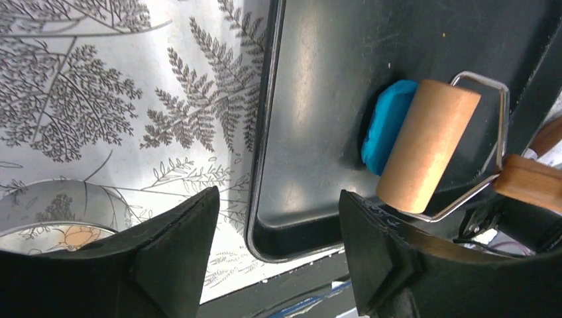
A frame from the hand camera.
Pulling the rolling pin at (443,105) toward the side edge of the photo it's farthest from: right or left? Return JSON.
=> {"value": "left"}
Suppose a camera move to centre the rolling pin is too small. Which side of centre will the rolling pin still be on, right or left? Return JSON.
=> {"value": "right"}
